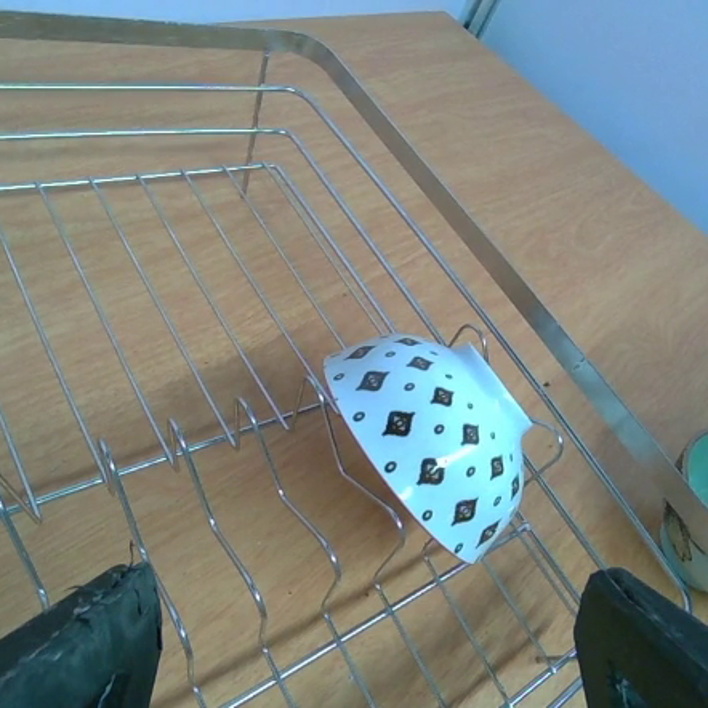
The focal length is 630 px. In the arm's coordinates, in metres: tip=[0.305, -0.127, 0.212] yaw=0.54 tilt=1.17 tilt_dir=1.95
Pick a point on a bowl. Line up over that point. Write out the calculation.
Bowl: pixel (426, 409)
Going straight down, the gripper lands: below the picture
Offset right in the picture ≈ 0.057 m
Offset up in the picture ≈ 0.115 m
Picture right, in the arm's axes = (cos(yaw), sin(yaw)) = (cos(0.54), sin(0.54)) = (0.858, 0.514)
Picture up, in the arm's axes = (-sin(yaw), cos(yaw)) = (-0.514, 0.858)
Move = offset right × picture right + offset up × picture up = 0.057 × (0.858, 0.514) + 0.115 × (-0.514, 0.858) = (-0.010, 0.128) m
New position = tip + move = (0.305, -0.127) + (-0.010, 0.128) = (0.295, 0.001) m
Length of the move = √((-0.010)² + 0.128²) = 0.128 m
Lined up to begin with (within 0.02 m)? 0.128 ≥ 0.02, so no
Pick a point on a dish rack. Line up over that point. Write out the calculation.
Dish rack: pixel (117, 329)
Going straight down, the gripper lands: below the picture
Offset right in the picture ≈ -0.078 m
Offset up in the picture ≈ 0.208 m
Picture right, in the arm's axes = (cos(yaw), sin(yaw)) = (cos(0.54), sin(0.54)) = (0.858, 0.514)
Picture up, in the arm's axes = (-sin(yaw), cos(yaw)) = (-0.514, 0.858)
Move = offset right × picture right + offset up × picture up = -0.078 × (0.858, 0.514) + 0.208 × (-0.514, 0.858) = (-0.174, 0.138) m
New position = tip + move = (0.305, -0.127) + (-0.174, 0.138) = (0.131, 0.011) m
Length of the move = √((-0.174)² + 0.138²) = 0.222 m
Lined up to begin with (within 0.02 m)? 0.222 ≥ 0.02, so no
